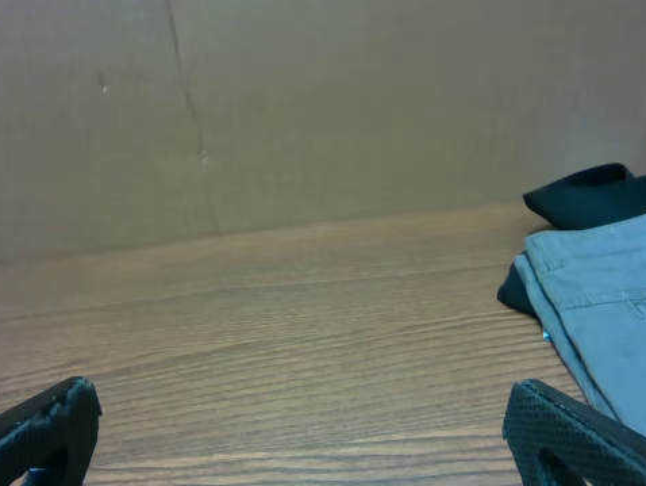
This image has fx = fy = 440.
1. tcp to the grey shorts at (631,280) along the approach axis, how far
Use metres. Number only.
0.243
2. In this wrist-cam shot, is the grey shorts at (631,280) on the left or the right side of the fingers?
right
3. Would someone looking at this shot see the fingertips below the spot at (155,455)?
no
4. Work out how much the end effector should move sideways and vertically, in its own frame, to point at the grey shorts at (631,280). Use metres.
right 0.271, down 0.108
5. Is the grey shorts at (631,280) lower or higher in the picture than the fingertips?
higher
